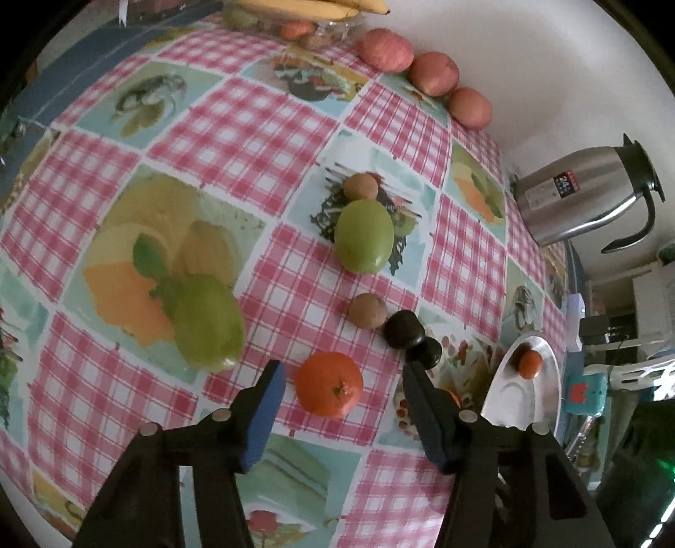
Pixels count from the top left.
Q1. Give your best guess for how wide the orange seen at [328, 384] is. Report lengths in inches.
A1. 1.5 in

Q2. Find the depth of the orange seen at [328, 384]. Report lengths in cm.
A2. 13.1 cm

